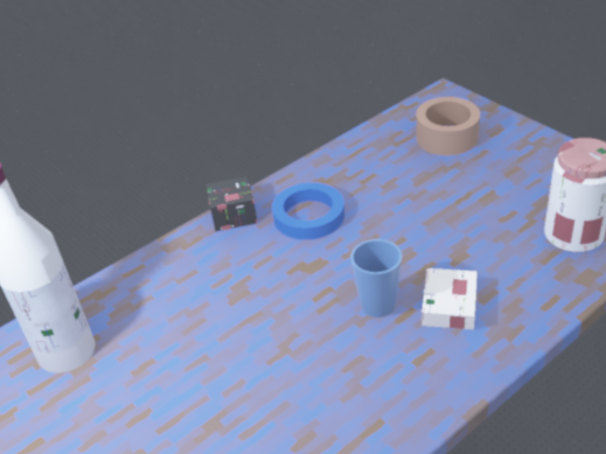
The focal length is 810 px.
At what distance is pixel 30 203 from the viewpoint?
2.51 m

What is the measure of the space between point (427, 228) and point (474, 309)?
0.672 ft

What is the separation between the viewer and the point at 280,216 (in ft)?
4.01

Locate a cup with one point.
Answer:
(376, 284)

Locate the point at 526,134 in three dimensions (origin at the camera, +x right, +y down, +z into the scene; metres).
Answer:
(0.382, -0.158, 1.370)

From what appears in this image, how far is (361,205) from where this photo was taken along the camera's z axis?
1.26 meters

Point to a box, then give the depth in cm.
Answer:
(231, 203), 121.8 cm

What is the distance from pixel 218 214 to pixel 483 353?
1.486 feet

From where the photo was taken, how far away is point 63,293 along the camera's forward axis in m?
0.99

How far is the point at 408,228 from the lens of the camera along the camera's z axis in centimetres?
121.3

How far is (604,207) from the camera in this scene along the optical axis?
1.09 metres

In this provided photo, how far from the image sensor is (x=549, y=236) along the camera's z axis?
1.15 metres

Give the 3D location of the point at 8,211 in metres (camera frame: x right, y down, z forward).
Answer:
(-0.328, -0.017, 0.916)

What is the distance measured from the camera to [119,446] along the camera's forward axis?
3.149 feet

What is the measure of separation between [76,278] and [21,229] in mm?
1341
